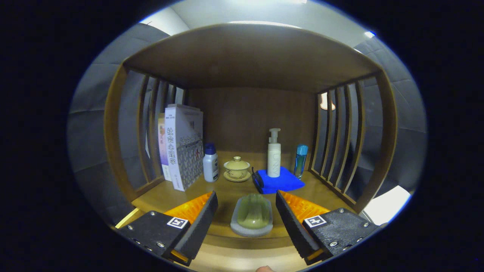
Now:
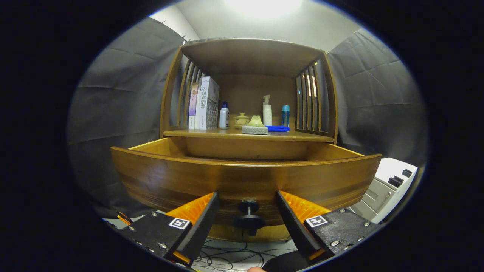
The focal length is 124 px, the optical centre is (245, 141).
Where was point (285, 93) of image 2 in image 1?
[300, 118]
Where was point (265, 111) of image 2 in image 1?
[271, 153]
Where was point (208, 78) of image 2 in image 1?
[174, 110]
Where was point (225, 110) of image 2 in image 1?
[211, 158]
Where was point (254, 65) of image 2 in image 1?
[256, 76]
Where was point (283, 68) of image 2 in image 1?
[302, 81]
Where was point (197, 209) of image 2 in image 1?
on the gripper
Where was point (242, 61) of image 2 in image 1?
[235, 70]
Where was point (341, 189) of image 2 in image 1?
out of view
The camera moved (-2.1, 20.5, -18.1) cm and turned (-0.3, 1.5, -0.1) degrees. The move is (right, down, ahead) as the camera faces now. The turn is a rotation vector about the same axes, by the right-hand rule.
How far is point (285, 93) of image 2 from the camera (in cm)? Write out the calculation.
Same point in image 1: (300, 118)
Lens distortion: too large to triangulate
Estimated depth ≈ 62.8 cm
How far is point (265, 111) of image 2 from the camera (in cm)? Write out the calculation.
Same point in image 1: (271, 153)
Lens distortion: too large to triangulate
Estimated depth ≈ 56.3 cm
